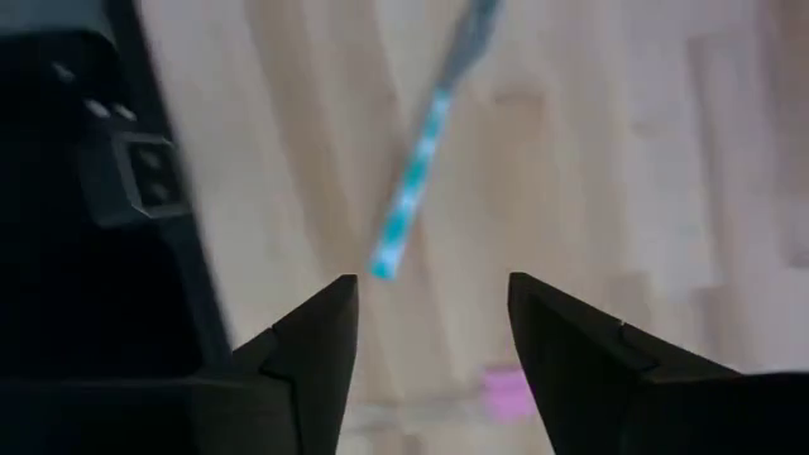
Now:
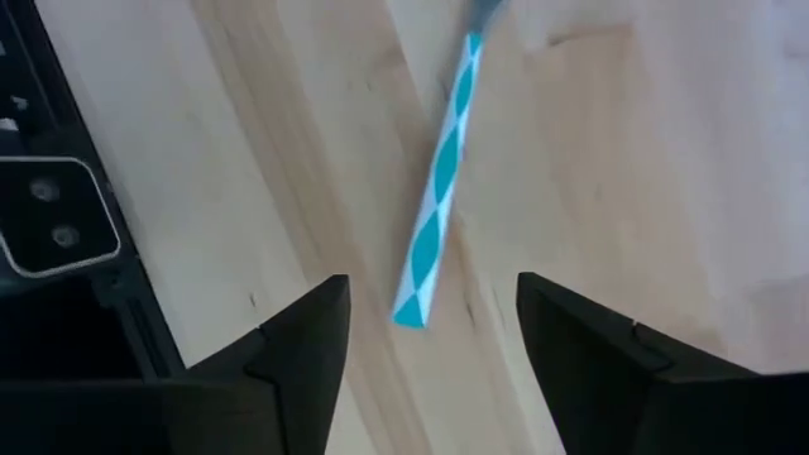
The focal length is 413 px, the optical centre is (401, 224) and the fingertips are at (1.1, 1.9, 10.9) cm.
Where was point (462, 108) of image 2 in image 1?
[432, 138]
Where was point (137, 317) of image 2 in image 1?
[186, 255]
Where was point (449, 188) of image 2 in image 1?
[416, 188]
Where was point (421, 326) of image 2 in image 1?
[388, 277]
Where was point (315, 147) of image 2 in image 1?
[328, 148]
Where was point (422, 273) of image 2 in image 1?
[392, 241]
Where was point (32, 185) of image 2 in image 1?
[142, 154]
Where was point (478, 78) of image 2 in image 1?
[444, 118]
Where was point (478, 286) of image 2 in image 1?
[428, 255]
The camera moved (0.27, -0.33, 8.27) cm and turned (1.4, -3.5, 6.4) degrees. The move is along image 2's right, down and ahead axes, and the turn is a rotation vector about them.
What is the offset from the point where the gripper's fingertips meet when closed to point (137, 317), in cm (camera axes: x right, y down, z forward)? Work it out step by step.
Same point in image 1: (186, 255)
Lens distortion: small
With the camera's turn undone = (186, 255) rotated by (-1.4, 3.5, -6.4) degrees = (222, 286)
Disparity in x = 222 - 137 = 85 px
Pixels from centre = 222 - 401 = -179 px
Depth = (focal length × move right - pixels from centre × move ahead) / disparity = (413 × 0.27 - (-179) × 8.27) / 85 = (111.51 - (-1480.33)) / 85 = 1591.84 / 85 = 18.7 cm
Right of the camera ≈ -12.1 cm
Down from the camera ≈ 4.3 cm
Offset = (right, down, depth) - fingertips = (-12.1, 4.3, 18.7) - (1.1, 1.9, 10.9) = (-13.2, 2.4, 7.8) cm
If I closed now, would that point be between the fingertips? no
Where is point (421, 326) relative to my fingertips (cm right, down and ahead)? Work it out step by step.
Same point in image 1: (388, 277)
Lens distortion: small
With the camera's turn undone = (388, 277) rotated by (-1.4, 3.5, -6.4) degrees = (420, 287)
Disparity in y = 287 - 326 = -39 px
Pixels from centre = 287 - 224 = 63 px
Depth = (focal length × move down - pixels from centre × move ahead) / disparity = (413 × (-0.33) - 63 × 8.27) / (-39) = (-136.29 - 521.01) / (-39) = -657.3 / (-39) = 16.9 cm
Right of the camera = (x - centre x) × depth / focal length = (421 - 401) × 16.9 / 413 = 0.8 cm
Down from the camera = (y - centre y) × depth / focal length = (326 - 224) × 16.9 / 413 = 4.2 cm
Offset = (right, down, depth) - fingertips = (0.8, 4.2, 16.9) - (1.1, 1.9, 10.9) = (-0.3, 2.3, 6.0) cm
If I closed now, would that point be between the fingertips? no
